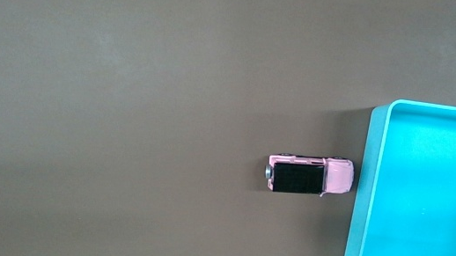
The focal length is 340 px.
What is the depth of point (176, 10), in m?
0.479
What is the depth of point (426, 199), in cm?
53.9
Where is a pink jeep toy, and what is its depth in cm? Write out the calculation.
Position in the image: (289, 172)
Opposite edges: (265, 171), (352, 178)
Size in pixels = √((352 - 265)² + (178 - 171)²) = 87 px
Physical size ≈ 12.7 cm
Distance = focal length · physical size / size in pixels = 340 · 12.7 / 87 = 49.6 cm
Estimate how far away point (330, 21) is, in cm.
48.4
